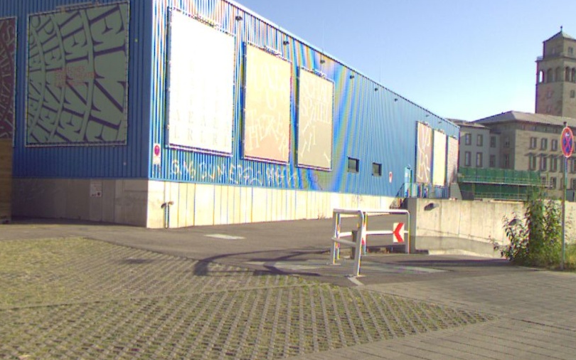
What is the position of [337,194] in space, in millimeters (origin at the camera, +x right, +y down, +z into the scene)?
(2503, 755, 36920)

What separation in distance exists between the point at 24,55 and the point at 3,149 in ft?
13.9

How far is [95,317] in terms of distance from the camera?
7007 millimetres

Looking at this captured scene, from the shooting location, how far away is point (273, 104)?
97.5 feet

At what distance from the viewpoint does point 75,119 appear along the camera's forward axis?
22870 millimetres

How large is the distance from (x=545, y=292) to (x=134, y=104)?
1464 cm

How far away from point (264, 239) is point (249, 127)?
8320 millimetres

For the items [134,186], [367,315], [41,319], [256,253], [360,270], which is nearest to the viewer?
[41,319]

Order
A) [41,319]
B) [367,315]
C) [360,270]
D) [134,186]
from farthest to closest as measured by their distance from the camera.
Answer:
[134,186]
[360,270]
[367,315]
[41,319]

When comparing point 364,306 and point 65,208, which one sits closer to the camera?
point 364,306

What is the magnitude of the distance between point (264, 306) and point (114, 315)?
74.8 inches

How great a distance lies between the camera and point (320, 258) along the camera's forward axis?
15060 millimetres

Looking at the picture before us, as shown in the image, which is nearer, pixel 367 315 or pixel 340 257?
pixel 367 315

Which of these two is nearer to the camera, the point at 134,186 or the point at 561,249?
the point at 561,249

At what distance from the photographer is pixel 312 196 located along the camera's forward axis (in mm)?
33896

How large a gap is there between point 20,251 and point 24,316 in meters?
6.47

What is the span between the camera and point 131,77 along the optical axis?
72.4ft

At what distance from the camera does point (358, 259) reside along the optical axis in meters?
15.1

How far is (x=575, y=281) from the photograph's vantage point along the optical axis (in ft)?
40.7

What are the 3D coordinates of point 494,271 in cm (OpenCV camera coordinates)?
(382, 164, 1344)

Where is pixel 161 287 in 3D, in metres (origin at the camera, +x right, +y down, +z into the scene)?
(-1.70, 1.38, 9.33)

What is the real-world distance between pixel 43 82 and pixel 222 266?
14.4 metres

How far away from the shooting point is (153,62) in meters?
21.9
